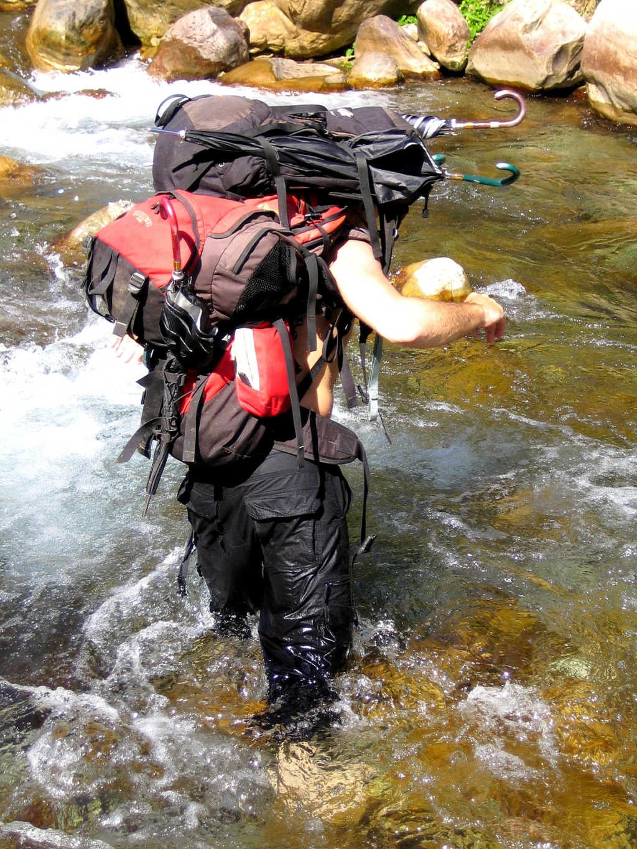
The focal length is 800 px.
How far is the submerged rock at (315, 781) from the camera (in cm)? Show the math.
Opposite edges: (269, 771), (364, 805)
Physical size ≈ 33.7 cm
Size in the image = √((364 − 269)² + (805 − 771)²) = 101 px
Depth = focal length × physical size / size in the image = 800 × 33.7 / 101 = 266.9 cm
